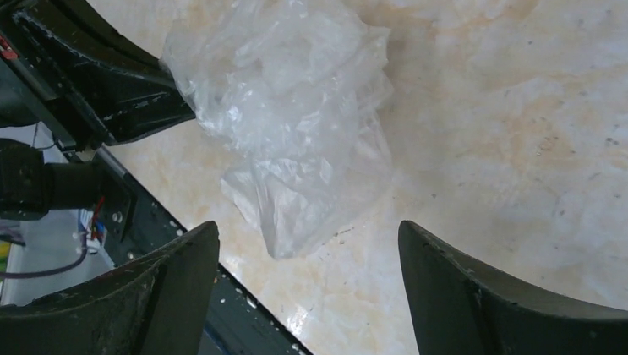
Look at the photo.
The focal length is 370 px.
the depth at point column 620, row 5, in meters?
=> 0.175 meters
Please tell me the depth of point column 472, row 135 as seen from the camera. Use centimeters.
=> 21.7 centimeters
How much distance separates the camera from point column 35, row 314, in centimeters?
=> 5.5 centimeters
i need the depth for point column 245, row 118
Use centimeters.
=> 20.1 centimeters
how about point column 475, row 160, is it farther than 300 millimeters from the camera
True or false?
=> false
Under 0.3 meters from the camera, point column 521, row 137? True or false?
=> true
